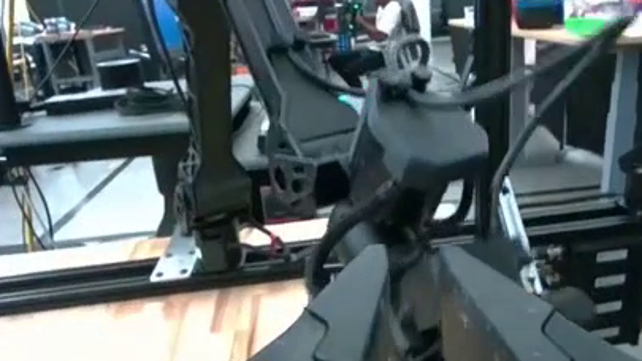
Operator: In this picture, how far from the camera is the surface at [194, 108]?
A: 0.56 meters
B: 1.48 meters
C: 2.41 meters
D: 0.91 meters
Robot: A
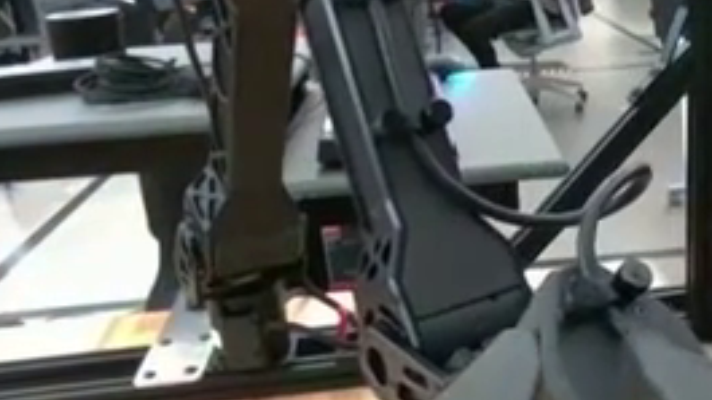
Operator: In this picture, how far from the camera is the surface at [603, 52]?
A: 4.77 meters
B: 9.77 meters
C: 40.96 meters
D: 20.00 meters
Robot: A
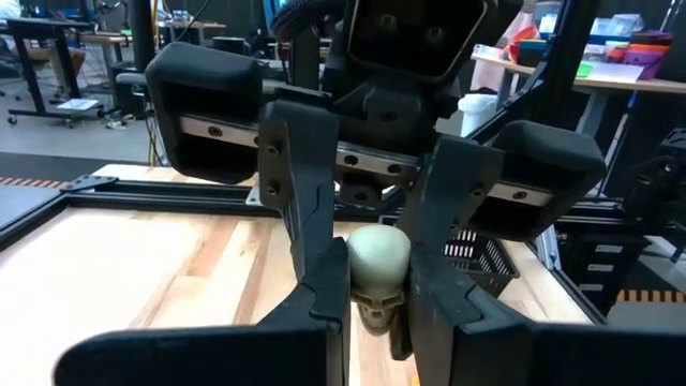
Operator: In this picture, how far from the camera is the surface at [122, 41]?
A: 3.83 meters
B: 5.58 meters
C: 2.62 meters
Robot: A
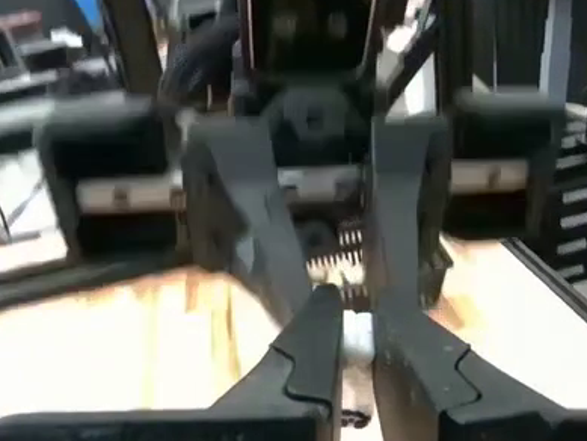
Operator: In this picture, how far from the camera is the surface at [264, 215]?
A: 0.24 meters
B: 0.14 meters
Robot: B
